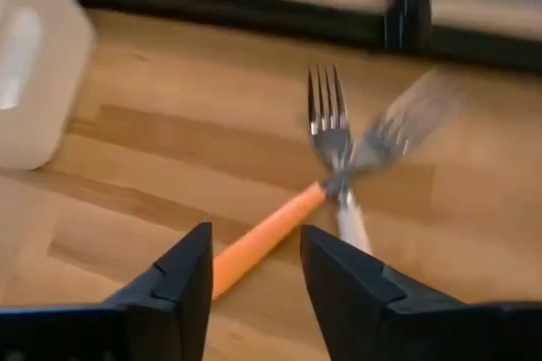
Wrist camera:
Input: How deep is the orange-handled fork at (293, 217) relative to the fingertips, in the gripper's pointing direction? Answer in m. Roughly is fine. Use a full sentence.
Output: The approach depth from the fingertips to the orange-handled fork at (293, 217) is about 0.08 m.
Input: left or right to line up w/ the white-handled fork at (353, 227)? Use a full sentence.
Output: The white-handled fork at (353, 227) lies to the gripper's right.
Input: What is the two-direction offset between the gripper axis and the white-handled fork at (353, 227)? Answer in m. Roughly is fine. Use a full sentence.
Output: To center the white-handled fork at (353, 227) on the tool axis, the gripper moves 0.06 m to the right and 0.04 m down.
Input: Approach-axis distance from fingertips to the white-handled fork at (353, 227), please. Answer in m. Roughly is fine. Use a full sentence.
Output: Ignoring sideways offset, the white-handled fork at (353, 227) is ahead of the fingertips along the tool axis by 0.08 m.
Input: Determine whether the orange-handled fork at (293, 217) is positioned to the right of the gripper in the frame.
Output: Yes
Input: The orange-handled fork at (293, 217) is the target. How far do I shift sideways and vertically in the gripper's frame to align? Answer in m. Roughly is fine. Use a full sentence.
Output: The sideways and vertical offset from the gripper's axis to the orange-handled fork at (293, 217) is 0.03 m to the right and 0.03 m down.
